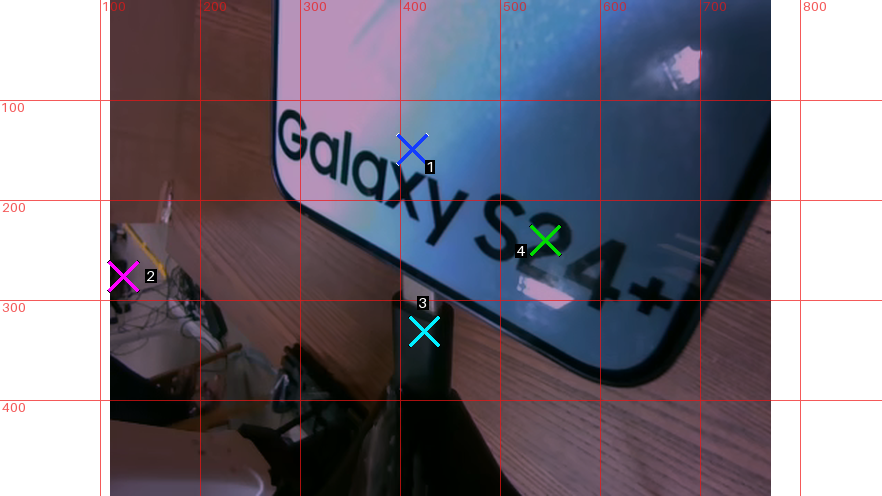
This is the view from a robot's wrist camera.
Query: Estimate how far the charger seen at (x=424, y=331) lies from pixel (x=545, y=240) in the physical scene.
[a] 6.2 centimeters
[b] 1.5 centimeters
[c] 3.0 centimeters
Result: [c]
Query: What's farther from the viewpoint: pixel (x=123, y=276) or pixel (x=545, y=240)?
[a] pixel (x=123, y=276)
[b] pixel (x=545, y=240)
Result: [a]
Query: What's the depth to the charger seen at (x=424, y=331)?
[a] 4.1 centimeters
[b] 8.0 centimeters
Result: [b]
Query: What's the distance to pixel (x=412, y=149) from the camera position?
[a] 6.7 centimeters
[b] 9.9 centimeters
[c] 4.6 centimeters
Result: [a]
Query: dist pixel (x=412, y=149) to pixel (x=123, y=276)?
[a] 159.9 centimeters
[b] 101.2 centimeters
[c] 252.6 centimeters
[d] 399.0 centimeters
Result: [d]
